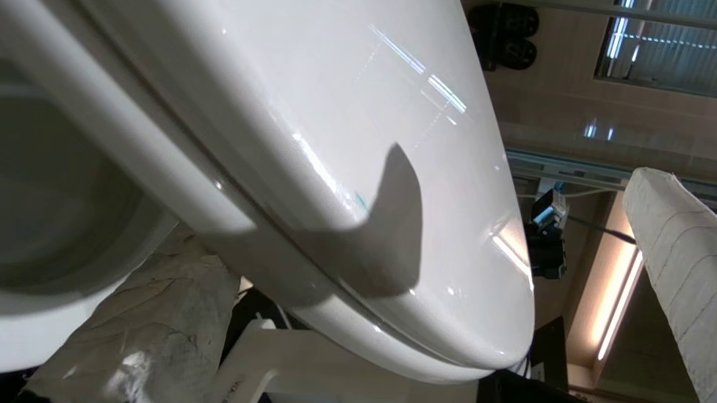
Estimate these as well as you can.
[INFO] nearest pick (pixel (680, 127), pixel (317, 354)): Pixel (317, 354)
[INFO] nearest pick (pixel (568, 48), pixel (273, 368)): Pixel (273, 368)
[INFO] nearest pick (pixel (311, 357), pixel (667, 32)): Pixel (311, 357)
